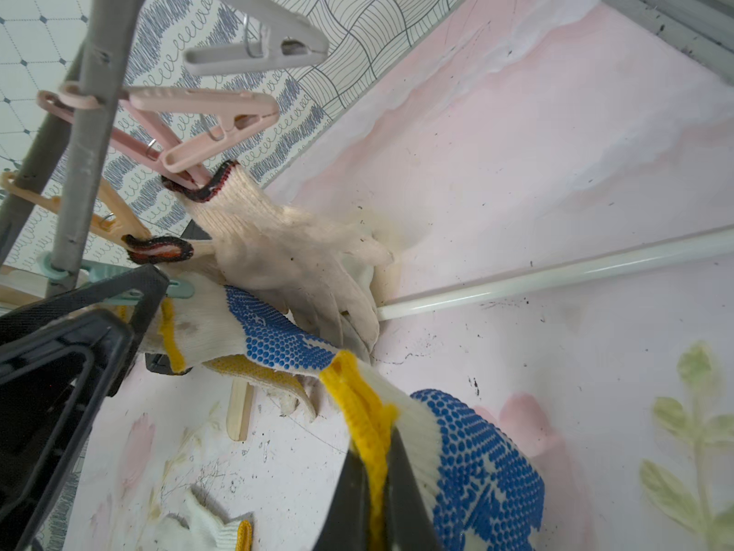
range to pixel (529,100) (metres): 0.303
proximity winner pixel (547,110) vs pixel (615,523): pixel (615,523)
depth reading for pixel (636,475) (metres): 0.183
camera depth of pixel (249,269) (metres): 0.238
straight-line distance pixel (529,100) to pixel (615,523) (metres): 0.323
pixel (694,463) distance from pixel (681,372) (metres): 0.046
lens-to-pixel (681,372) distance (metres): 0.184
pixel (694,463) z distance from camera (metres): 0.171
